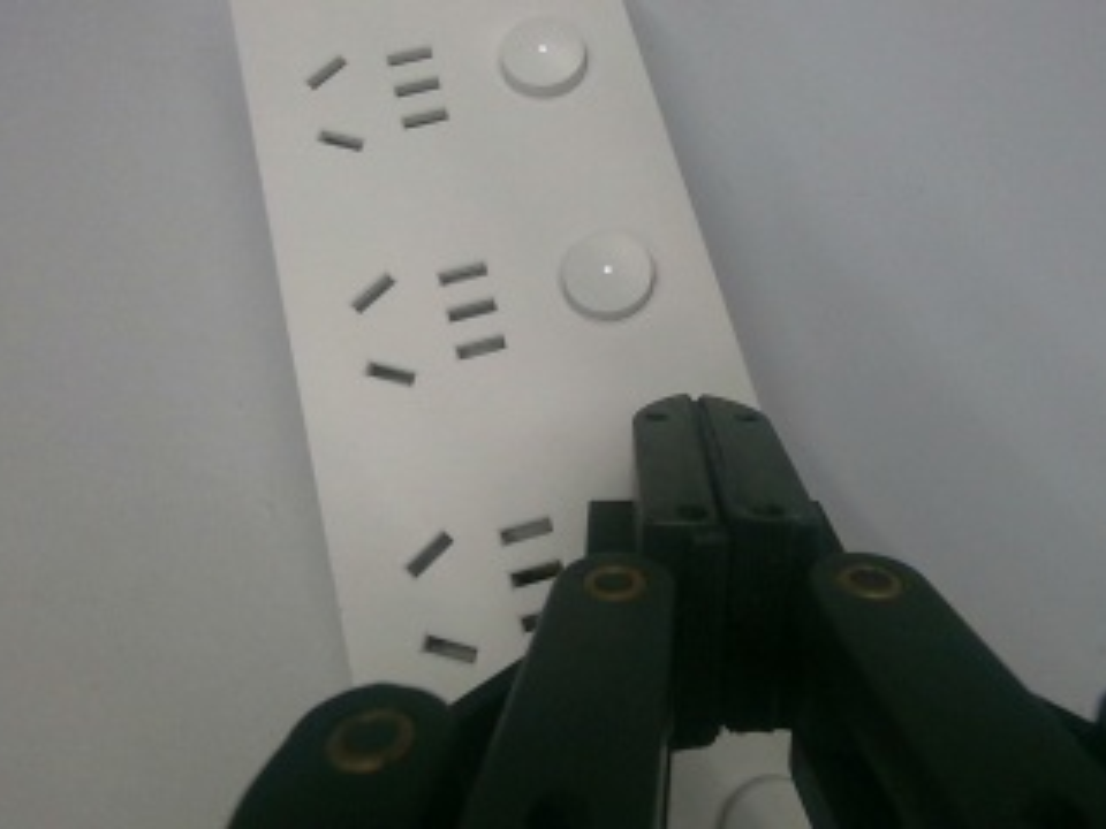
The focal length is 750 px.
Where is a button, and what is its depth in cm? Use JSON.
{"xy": [544, 50], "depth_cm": 12.5}
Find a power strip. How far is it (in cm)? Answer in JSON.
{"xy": [502, 298], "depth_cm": 11.6}
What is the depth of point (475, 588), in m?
0.10
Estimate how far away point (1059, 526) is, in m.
0.14
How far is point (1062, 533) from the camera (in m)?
0.14
